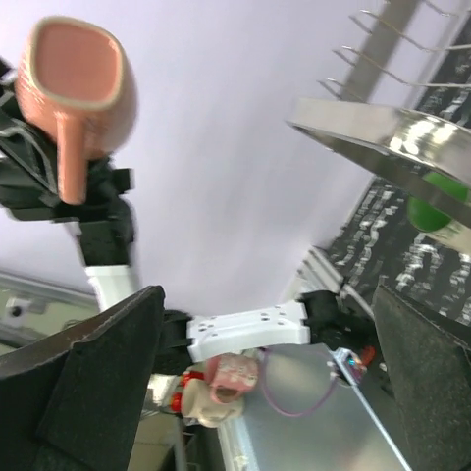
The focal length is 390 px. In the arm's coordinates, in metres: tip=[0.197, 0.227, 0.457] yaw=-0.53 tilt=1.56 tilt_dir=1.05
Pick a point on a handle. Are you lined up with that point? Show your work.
Handle: at (71, 128)
Going straight down, the gripper lands: right of the picture
Gap right in the picture ≈ -0.082 m
Gap up in the picture ≈ 0.130 m
Picture right, in the arm's axes = (cos(yaw), sin(yaw)) = (cos(-0.53), sin(-0.53)) = (0.863, -0.506)
Picture up, in the arm's axes = (-sin(yaw), cos(yaw)) = (0.506, 0.863)
Move = gap right × picture right + gap up × picture up = -0.082 × (0.863, -0.506) + 0.130 × (0.506, 0.863) = (-0.005, 0.154) m
Target = tip + move = (0.197, 0.227) + (-0.005, 0.154) = (0.192, 0.381) m
Length of the move = √((-0.005)² + 0.154²) = 0.154 m
Lined up (within 0.02 m)? 0.154 ≥ 0.02, so no
